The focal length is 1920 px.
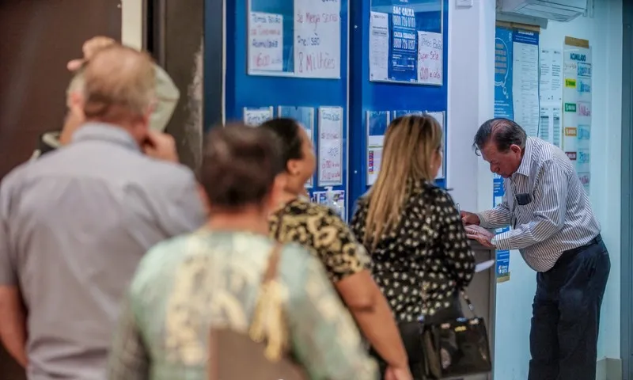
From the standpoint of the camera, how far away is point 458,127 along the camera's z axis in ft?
37.7

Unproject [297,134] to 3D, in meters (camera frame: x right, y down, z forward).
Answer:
(-0.07, -0.20, 6.77)

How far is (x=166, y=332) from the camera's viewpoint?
13.1 feet

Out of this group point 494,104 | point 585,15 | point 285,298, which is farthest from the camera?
point 585,15

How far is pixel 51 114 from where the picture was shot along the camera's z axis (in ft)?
26.6

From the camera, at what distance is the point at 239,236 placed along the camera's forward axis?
4027mm

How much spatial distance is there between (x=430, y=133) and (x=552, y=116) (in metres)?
6.68

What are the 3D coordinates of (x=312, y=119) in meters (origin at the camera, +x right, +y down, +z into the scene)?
(-0.02, -0.35, 9.36)

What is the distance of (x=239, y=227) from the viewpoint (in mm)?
4070

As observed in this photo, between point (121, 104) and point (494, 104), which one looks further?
point (494, 104)

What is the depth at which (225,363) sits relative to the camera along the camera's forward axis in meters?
3.98

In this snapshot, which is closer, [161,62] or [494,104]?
[161,62]

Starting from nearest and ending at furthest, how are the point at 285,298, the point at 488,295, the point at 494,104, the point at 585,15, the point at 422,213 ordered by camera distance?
the point at 285,298
the point at 422,213
the point at 488,295
the point at 494,104
the point at 585,15

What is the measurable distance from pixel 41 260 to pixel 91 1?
310 cm

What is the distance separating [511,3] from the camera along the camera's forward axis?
40.1ft

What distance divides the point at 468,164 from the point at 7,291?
265 inches

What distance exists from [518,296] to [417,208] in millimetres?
6300

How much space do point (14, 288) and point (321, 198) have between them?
14.8 ft

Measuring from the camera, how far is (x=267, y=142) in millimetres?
4172

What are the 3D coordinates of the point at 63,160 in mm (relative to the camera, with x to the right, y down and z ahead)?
(-654, -77, 4961)

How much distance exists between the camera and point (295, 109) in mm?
9133

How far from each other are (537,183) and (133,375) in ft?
24.0

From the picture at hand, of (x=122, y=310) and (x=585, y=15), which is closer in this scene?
(x=122, y=310)
